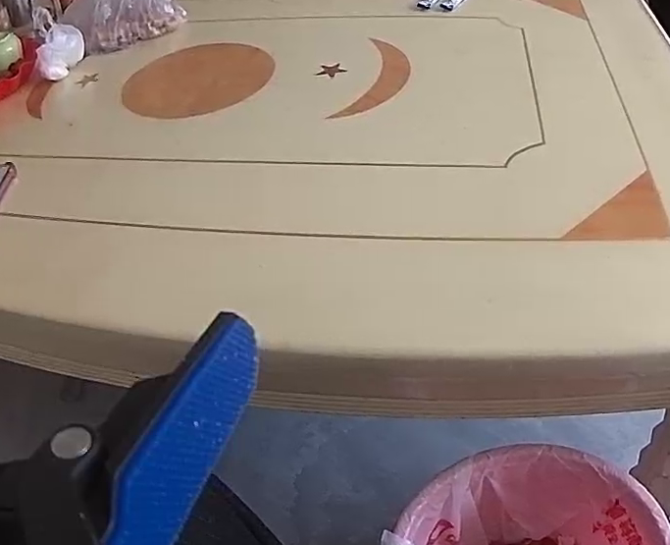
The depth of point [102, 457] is 88 mm.
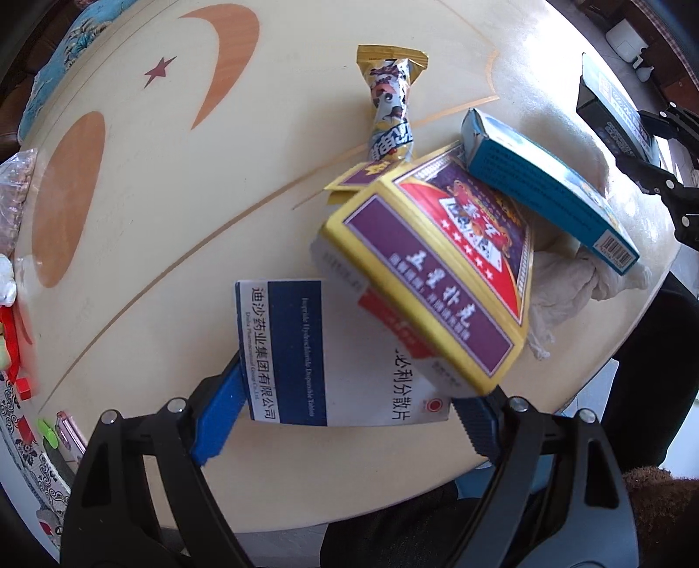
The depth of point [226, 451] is 146 mm.
